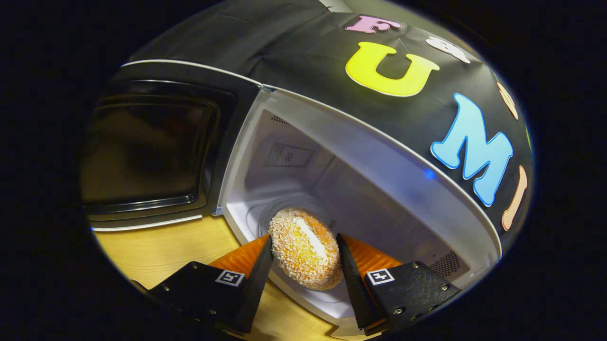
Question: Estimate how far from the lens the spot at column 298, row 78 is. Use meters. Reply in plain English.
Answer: The depth is 0.511 m.

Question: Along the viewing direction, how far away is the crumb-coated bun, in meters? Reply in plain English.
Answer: Approximately 0.110 m.

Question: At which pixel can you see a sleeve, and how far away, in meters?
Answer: I don't see a sleeve.

